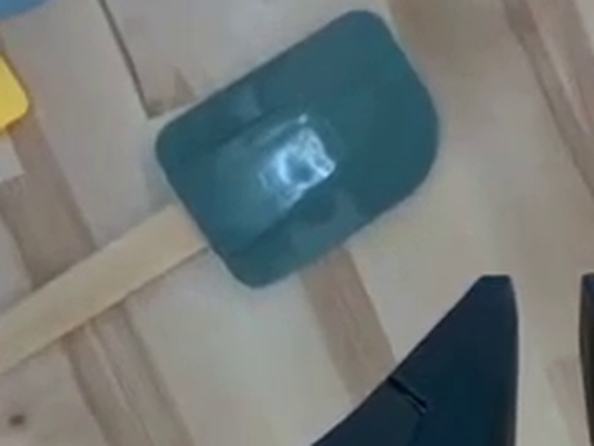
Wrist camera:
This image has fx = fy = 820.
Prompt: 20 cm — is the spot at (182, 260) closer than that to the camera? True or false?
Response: false

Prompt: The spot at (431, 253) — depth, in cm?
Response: ~27.2 cm

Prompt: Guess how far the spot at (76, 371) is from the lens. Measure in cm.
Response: ~29.3 cm

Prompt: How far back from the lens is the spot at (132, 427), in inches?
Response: ~11.4 in

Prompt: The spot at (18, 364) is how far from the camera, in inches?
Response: ~11.6 in

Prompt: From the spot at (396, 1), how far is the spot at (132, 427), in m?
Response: ~0.165 m

